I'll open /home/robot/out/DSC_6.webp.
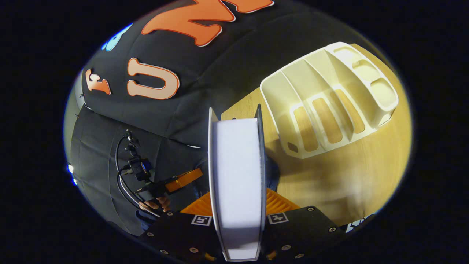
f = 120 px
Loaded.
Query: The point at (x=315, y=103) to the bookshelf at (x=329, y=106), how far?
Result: 6.1 cm.
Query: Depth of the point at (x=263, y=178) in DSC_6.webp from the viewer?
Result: 7.6 cm.
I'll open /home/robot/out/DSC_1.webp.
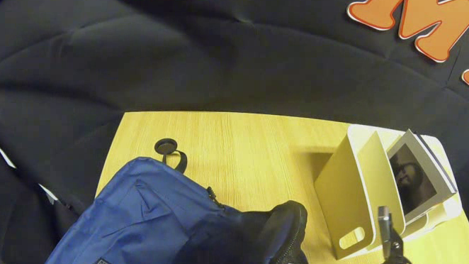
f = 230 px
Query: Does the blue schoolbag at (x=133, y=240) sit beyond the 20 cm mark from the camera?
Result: Yep.
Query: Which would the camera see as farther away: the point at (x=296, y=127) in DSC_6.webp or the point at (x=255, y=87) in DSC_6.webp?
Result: The point at (x=255, y=87) in DSC_6.webp.
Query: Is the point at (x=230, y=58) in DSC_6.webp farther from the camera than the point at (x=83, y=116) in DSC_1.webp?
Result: Nope.
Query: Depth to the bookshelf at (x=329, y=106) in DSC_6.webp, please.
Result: 29.2 cm.
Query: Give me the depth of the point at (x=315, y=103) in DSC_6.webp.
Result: 33.8 cm.
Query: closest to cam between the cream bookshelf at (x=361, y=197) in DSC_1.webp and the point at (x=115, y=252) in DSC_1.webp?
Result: The point at (x=115, y=252) in DSC_1.webp.
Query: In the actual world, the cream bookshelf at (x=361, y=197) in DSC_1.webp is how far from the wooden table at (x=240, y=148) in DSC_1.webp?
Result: 32.5 cm.
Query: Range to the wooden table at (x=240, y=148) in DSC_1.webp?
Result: 57.5 cm.
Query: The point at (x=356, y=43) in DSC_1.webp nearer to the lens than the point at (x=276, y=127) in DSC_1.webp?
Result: Yep.
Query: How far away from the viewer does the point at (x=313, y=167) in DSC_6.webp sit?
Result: 29.9 cm.
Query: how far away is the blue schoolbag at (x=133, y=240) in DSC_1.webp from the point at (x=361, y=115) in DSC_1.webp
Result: 69.9 cm.
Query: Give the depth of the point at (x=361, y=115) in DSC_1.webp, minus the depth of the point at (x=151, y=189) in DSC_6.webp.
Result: 45.5 cm.
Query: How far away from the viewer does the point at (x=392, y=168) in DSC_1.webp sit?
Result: 40.3 cm.
